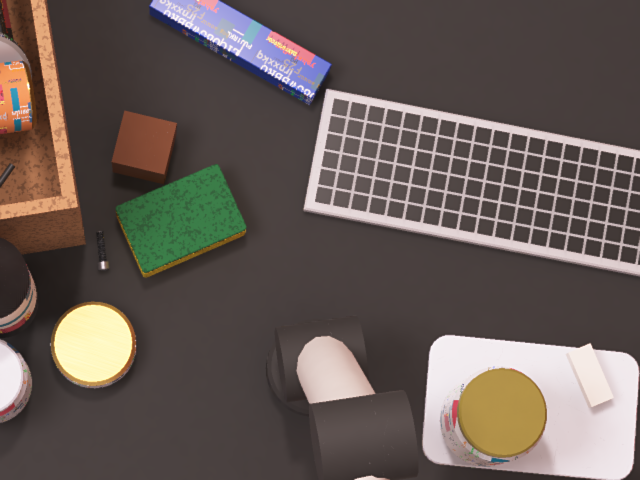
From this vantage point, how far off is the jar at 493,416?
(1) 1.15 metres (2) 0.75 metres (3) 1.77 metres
3
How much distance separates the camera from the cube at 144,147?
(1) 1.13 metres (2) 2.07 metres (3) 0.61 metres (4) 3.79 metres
2
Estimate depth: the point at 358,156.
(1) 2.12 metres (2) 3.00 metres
1
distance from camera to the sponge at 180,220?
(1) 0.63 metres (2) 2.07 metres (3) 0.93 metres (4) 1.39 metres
2
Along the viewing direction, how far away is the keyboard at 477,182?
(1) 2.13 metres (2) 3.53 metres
1
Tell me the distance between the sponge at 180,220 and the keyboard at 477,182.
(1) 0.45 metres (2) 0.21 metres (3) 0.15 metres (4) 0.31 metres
4
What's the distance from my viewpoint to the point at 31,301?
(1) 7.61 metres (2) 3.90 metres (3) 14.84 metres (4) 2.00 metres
4
